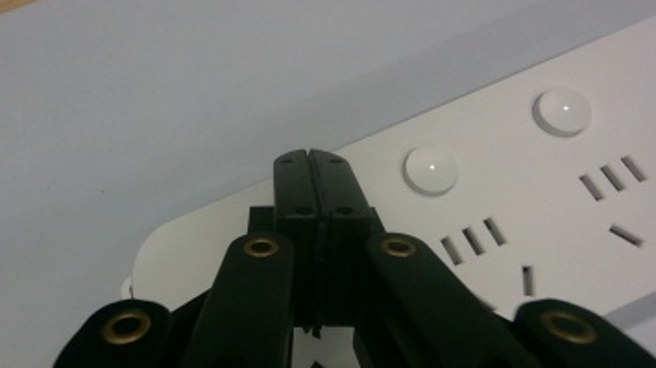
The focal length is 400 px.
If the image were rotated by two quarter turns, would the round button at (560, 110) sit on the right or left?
Left

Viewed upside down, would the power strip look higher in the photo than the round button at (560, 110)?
Yes

